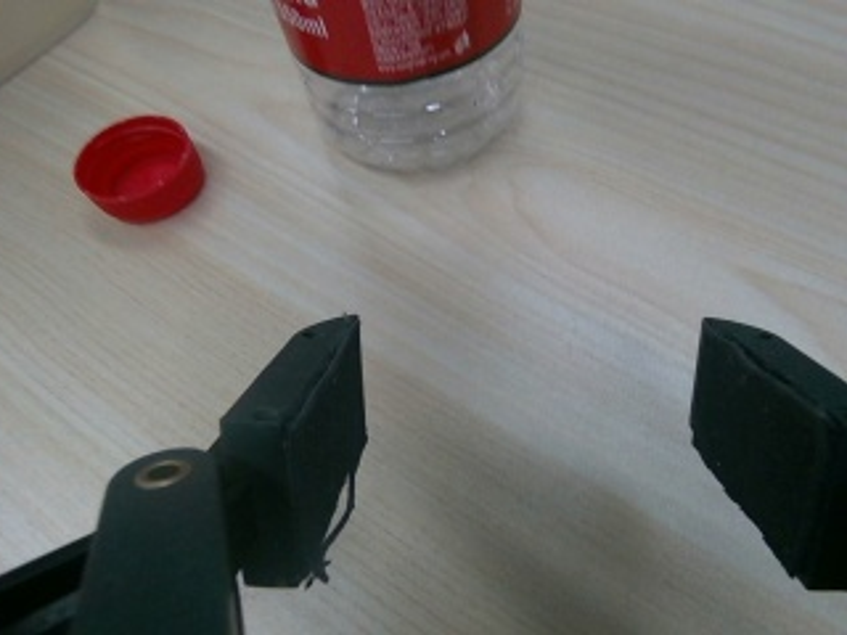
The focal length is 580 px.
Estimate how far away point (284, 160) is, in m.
0.176
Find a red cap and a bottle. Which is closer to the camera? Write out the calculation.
Red cap: pixel (138, 168), depth ~ 17.4 cm
Bottle: pixel (411, 62), depth ~ 13.3 cm
Compare the depths: 13.3 < 17.4
Answer: bottle
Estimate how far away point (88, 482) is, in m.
0.129
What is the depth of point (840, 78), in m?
0.185
